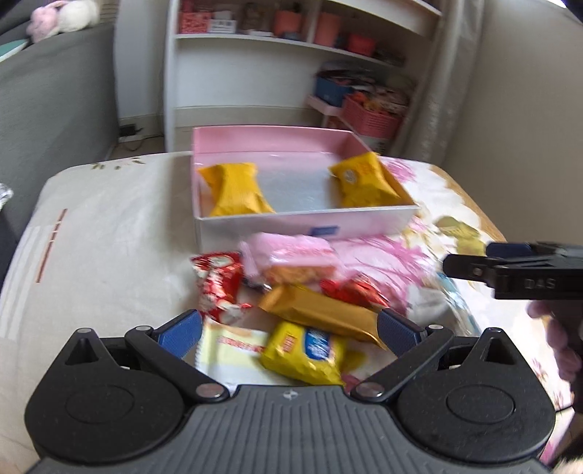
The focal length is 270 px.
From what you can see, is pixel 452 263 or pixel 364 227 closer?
pixel 452 263

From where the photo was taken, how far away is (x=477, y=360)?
0.063 m

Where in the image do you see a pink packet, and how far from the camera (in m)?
[294, 251], 0.228 m

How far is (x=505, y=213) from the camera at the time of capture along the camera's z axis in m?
0.736

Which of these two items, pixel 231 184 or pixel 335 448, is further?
pixel 231 184

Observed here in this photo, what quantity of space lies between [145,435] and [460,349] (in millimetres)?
99

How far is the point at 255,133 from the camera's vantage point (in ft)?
1.221

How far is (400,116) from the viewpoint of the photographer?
89.0cm

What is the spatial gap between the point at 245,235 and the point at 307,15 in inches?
39.54

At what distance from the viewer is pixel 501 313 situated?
27.0 cm

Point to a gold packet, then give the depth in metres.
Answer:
(321, 310), 0.201 metres

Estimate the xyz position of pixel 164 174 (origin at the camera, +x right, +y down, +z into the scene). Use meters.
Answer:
(-0.164, -0.097, 0.322)

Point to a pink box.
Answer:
(305, 222)

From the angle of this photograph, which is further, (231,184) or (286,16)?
(286,16)

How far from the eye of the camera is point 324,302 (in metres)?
0.209

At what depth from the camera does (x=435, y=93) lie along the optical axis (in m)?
0.707

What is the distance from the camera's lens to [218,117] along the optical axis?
3.623ft

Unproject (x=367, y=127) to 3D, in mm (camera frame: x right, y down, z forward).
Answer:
(298, -460, 931)

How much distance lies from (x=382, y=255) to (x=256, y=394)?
0.264 m

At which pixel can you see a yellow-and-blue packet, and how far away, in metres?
[305,351], 0.179 metres

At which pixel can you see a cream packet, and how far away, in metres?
(229, 346), 0.172 metres

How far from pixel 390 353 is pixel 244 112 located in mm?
1201
